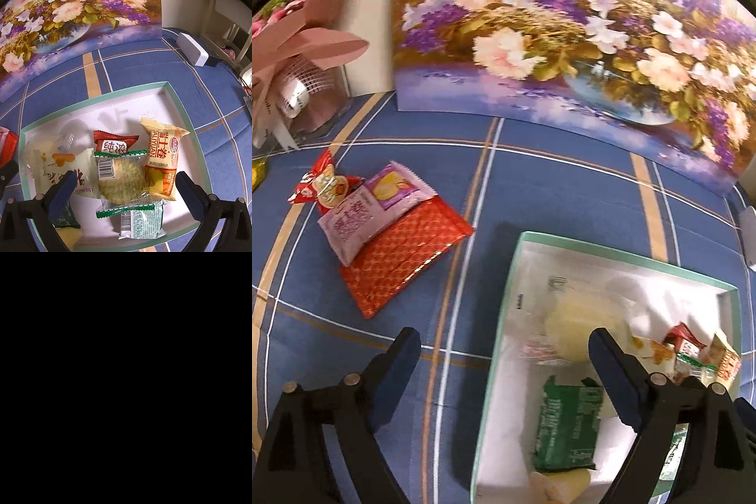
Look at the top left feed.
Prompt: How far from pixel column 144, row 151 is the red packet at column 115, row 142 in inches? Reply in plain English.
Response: Roughly 1.5 in.

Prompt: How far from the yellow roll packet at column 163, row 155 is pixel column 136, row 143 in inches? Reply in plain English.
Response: Roughly 2.2 in.

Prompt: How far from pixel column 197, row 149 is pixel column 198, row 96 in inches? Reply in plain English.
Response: Roughly 4.7 in.

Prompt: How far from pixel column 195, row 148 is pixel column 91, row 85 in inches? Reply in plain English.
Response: Roughly 8.5 in.

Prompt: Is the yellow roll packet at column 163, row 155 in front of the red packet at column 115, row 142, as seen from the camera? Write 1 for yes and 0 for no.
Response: 1

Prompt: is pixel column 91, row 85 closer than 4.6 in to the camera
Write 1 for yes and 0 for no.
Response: 0

